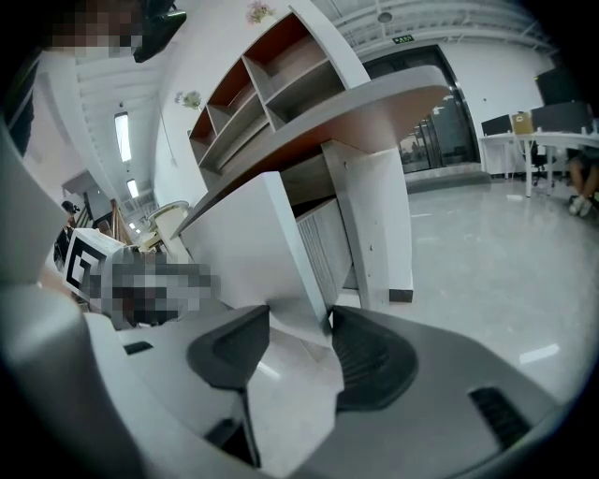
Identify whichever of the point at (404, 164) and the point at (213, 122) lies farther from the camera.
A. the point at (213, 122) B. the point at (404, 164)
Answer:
B.
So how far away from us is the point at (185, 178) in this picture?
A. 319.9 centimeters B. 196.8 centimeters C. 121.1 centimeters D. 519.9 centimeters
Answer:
C.
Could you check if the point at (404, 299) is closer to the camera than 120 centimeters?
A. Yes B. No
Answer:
A.
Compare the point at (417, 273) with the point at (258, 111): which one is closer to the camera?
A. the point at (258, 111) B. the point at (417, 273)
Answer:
A.
